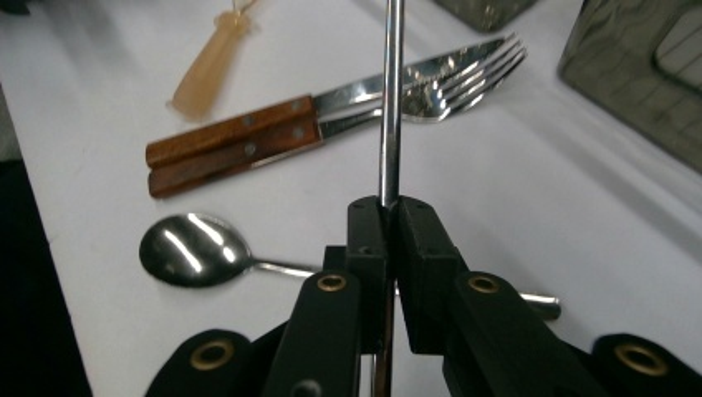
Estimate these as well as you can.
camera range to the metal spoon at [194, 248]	169 mm
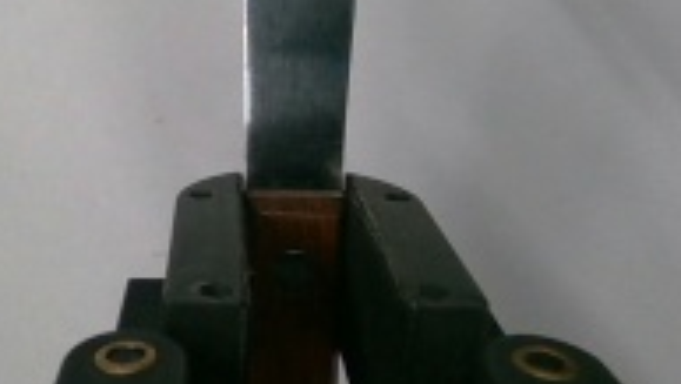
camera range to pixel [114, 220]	153 mm
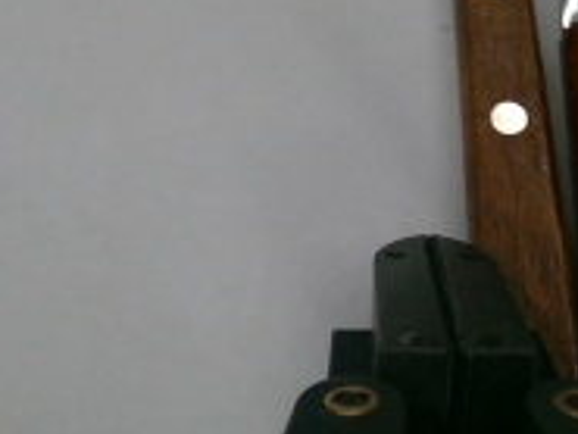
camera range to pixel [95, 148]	129 mm
